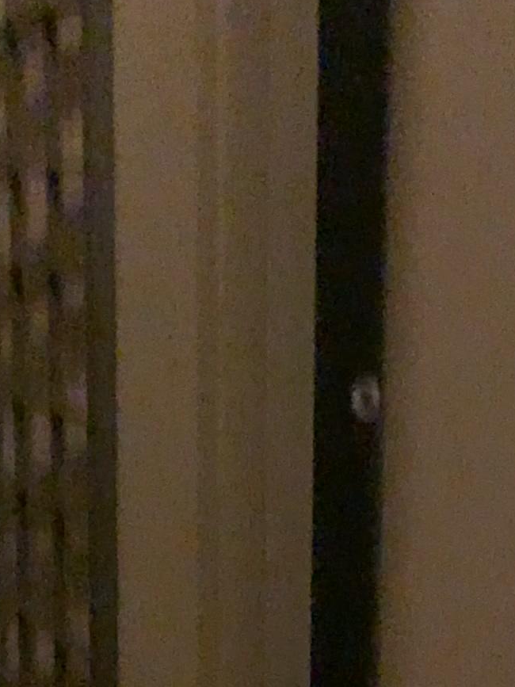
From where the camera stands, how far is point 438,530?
1831mm

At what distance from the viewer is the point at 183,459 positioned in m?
1.62

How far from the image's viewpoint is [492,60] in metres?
1.81

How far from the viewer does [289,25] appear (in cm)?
146

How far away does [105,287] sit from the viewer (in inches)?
69.4

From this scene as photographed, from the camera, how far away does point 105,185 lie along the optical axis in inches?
68.9

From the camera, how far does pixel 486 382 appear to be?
1884 mm

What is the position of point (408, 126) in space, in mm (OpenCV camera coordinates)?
(201, -287, 1701)

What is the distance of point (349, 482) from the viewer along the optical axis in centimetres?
152

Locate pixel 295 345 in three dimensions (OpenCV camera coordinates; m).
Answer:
(0.05, 0.00, 1.50)

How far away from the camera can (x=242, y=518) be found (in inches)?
61.7

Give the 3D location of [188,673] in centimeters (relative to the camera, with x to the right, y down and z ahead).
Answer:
(-9, 44, 166)
